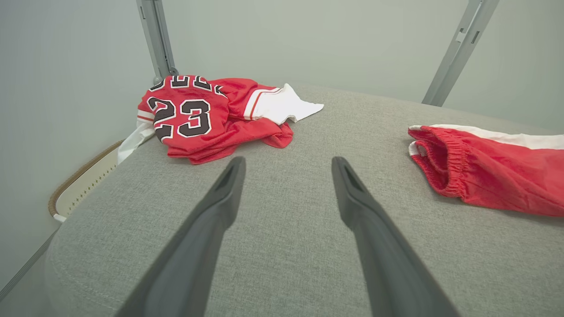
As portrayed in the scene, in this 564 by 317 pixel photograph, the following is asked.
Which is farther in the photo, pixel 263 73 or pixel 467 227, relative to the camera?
pixel 263 73

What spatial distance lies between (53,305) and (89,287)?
6.3 centimetres

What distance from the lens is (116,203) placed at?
0.777 ft

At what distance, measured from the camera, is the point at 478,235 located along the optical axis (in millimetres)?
219

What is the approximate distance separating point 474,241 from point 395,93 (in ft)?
2.164

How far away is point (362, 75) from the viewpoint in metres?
0.751

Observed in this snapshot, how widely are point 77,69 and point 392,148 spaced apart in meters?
0.691

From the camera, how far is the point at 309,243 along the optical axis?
0.688 ft

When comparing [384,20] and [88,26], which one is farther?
[384,20]

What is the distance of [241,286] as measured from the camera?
186 millimetres

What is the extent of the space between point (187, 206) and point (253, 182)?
76mm

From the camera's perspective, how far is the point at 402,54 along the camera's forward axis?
0.686 m

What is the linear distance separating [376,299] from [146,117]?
38.2cm

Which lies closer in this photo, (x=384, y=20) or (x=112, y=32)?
(x=112, y=32)

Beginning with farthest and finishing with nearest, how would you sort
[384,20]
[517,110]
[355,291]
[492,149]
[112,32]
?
[517,110] > [384,20] > [112,32] > [492,149] > [355,291]

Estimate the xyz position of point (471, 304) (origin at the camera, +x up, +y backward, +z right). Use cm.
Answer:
(-13.5, -17.8, 16.7)

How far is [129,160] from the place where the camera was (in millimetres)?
300

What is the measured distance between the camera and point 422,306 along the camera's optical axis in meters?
0.049

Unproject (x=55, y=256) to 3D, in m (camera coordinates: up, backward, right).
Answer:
(-0.107, -0.205, -0.231)

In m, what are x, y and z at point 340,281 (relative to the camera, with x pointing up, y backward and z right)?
(-0.115, -0.189, 0.052)

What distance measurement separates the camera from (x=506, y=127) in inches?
16.25

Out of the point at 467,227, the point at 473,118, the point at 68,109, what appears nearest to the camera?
the point at 467,227

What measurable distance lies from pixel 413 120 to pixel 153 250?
1.426ft
